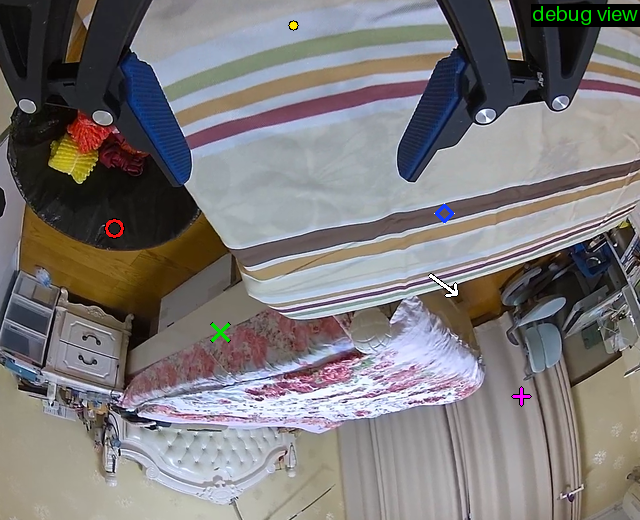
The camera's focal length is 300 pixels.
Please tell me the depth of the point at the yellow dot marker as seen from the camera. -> 13.1 centimetres
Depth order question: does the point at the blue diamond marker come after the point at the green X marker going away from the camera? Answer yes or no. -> no
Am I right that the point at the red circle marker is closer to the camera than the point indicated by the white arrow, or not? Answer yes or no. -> yes
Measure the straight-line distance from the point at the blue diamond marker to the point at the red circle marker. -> 42.9 centimetres
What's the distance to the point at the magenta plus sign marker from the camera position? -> 201.6 centimetres
